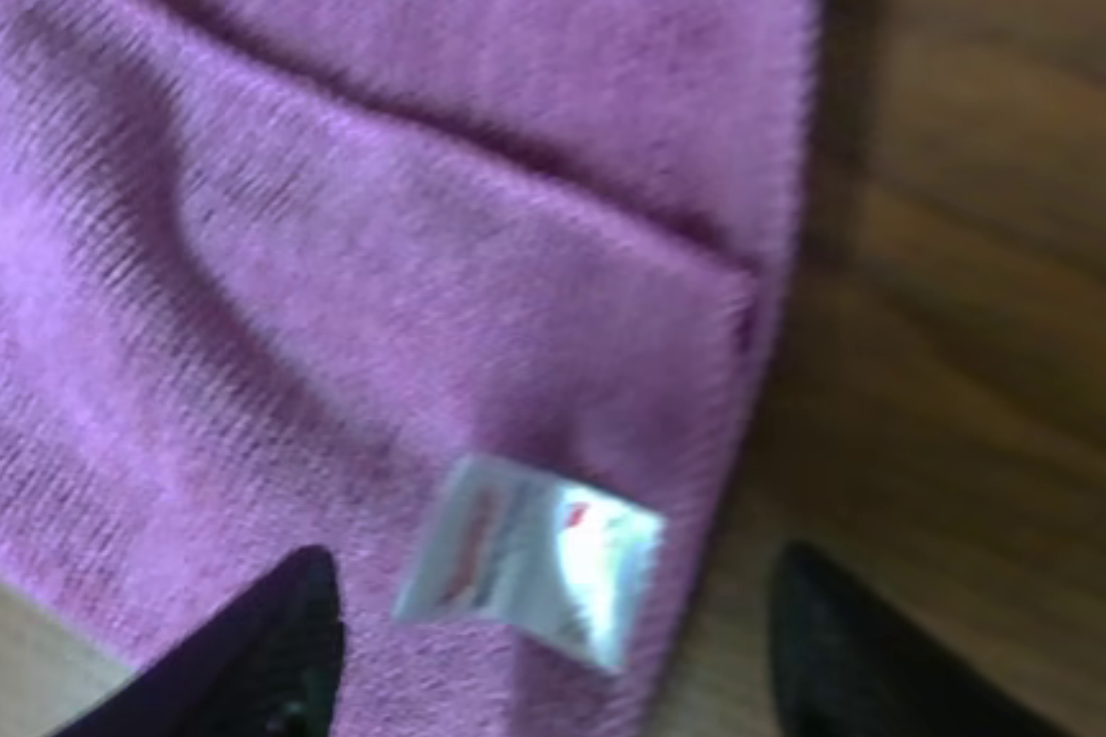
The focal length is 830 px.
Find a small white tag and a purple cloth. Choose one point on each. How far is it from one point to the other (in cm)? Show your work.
Small white tag: pixel (538, 546), depth ≈ 11.5 cm
Purple cloth: pixel (264, 149), depth ≈ 13.1 cm
Difference across the image ≈ 7.2 cm
Depth difference = 13.1 - 11.5 = 1.6 cm
Distance = sqrt(difference across the image^2 + depth difference^2) = sqrt(7.2^2 + 1.6^2) = 7.4 cm
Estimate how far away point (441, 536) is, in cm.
11.5
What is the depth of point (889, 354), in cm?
12.1
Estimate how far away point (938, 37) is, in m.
0.120
